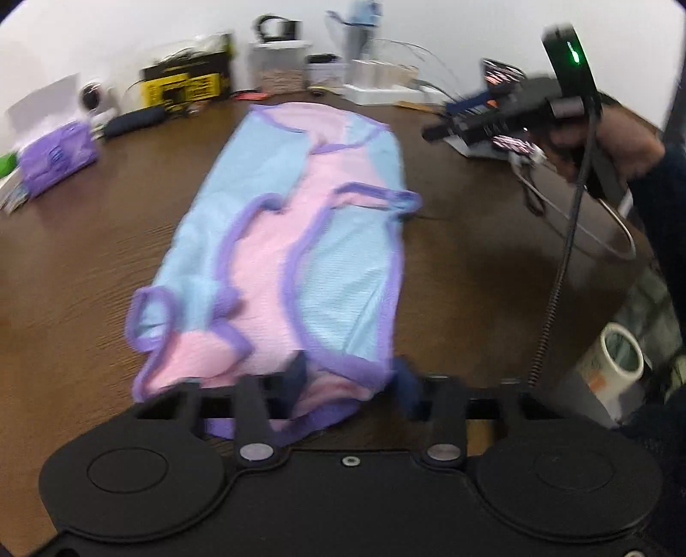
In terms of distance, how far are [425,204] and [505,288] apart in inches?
4.58

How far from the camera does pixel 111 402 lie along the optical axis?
0.14 m

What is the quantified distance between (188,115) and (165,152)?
19.6 cm

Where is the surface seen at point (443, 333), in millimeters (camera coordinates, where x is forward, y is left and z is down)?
(191, -58, 32)

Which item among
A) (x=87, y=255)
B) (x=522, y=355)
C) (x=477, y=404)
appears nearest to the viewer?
(x=477, y=404)

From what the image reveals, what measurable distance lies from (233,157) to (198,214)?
0.13m

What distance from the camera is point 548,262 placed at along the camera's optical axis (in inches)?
9.92

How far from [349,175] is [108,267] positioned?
0.23 metres

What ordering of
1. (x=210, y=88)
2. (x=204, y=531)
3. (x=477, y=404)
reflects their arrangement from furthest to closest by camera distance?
(x=210, y=88), (x=477, y=404), (x=204, y=531)

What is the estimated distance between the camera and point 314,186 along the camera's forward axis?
10.88 inches

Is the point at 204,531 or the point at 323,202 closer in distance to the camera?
the point at 204,531

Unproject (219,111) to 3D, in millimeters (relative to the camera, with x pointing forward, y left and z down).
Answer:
(499, 245, -319)

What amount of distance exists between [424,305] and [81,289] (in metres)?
0.26

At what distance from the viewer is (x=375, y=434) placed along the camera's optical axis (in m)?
0.14

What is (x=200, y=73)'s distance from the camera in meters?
0.49

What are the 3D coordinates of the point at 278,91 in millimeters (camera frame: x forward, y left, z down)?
(588, 156, -409)

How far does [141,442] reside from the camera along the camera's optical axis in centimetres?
5.4

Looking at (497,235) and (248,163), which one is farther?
(248,163)

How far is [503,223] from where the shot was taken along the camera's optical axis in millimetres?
288

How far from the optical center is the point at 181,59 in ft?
1.48

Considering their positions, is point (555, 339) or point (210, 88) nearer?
point (555, 339)

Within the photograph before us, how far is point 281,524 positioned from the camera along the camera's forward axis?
0.04 metres

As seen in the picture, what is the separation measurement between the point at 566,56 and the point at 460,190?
19.0 cm
